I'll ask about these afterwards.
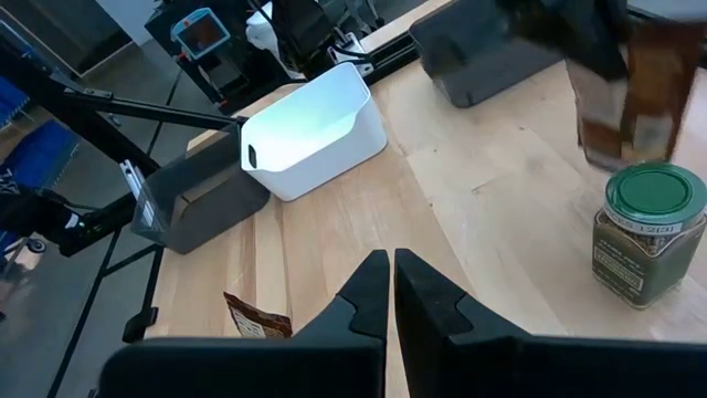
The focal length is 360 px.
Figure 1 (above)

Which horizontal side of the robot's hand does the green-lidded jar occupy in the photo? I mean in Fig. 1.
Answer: Right.
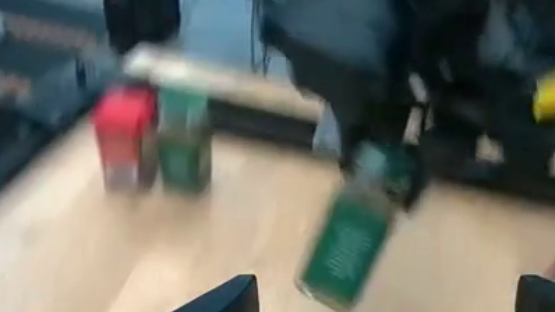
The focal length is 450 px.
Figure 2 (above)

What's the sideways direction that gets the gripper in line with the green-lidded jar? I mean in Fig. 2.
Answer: Left.
